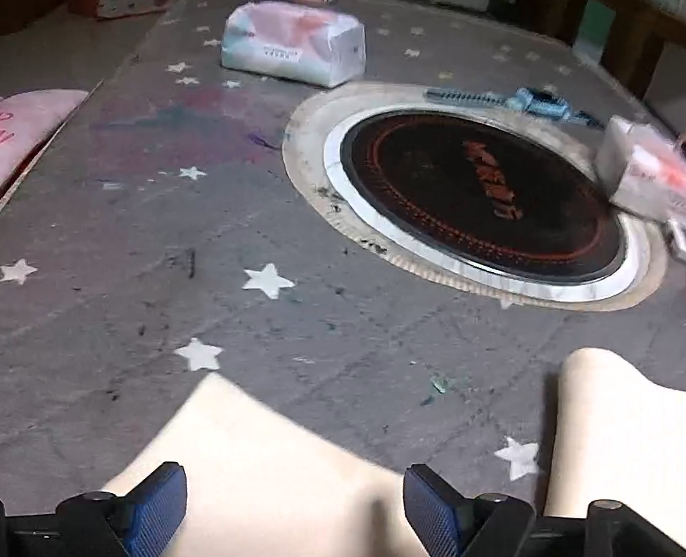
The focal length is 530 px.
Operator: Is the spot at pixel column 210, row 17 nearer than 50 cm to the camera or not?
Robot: Nope
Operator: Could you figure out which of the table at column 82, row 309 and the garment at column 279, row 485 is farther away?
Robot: The table
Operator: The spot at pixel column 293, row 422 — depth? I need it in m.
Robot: About 0.205 m
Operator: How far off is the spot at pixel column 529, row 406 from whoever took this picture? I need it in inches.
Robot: About 9.1 in
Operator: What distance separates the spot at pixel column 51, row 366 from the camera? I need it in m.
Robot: About 0.205 m
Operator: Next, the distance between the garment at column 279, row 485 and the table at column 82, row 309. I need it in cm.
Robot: About 13.4 cm
